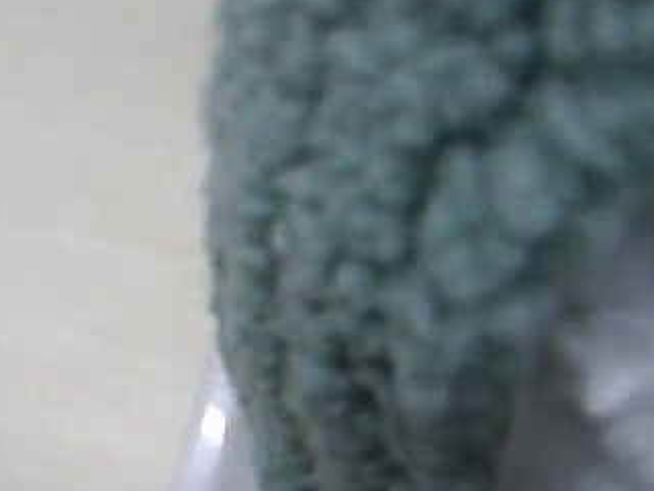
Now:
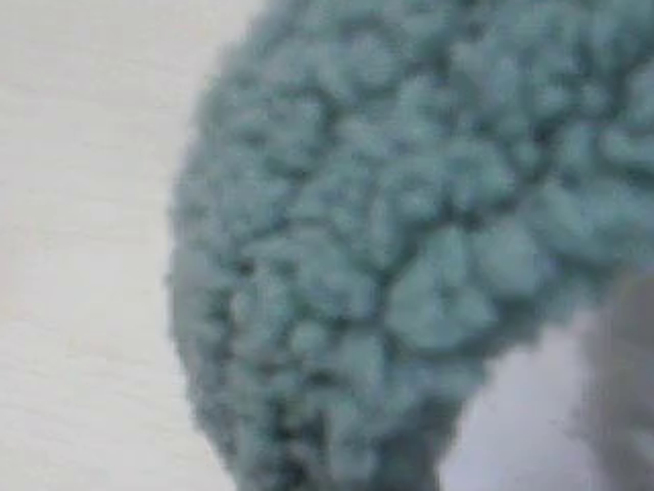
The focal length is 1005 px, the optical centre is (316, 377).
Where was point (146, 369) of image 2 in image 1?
[52, 231]
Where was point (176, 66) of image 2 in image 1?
out of view
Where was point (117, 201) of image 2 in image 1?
[16, 37]
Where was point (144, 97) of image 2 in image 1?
out of view
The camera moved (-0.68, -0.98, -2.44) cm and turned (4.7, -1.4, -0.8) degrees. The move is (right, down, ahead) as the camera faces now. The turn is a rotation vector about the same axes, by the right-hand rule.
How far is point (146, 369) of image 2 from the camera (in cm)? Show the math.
In image 1: (52, 231)
Lens distortion: small
Corrected for the turn = (52, 231) rotated by (-4.7, 1.4, 0.8) degrees = (82, 312)
Disparity in x = 82 - 146 = -64 px
Pixels from centre = 82 - 316 = -234 px
Depth = (focal length × move right - pixels from centre × move ahead) / disparity = (1005 × (-0.68) - (-234) × (-2.44)) / (-64) = (-683.4 - 570.96) / (-64) = -1254.36 / (-64) = 19.6 cm
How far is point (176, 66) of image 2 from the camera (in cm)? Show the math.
In image 1: out of view, so can't triangulate
Depth by eye ≈ 22.0 cm
